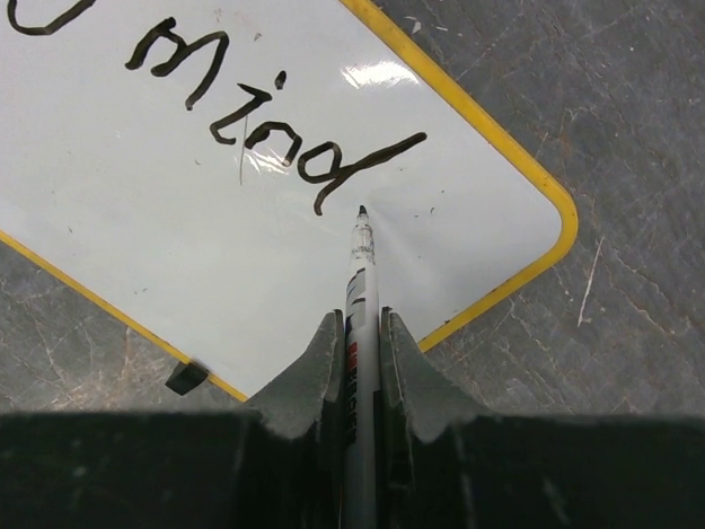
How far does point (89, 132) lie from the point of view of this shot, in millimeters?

~205 mm

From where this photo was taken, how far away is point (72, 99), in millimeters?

~198 mm

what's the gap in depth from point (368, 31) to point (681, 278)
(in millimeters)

~217 mm

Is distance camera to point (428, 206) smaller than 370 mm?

yep

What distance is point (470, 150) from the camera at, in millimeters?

~167 mm

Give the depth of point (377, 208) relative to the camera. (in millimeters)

~190 mm

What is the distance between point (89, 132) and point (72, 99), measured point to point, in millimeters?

~13 mm

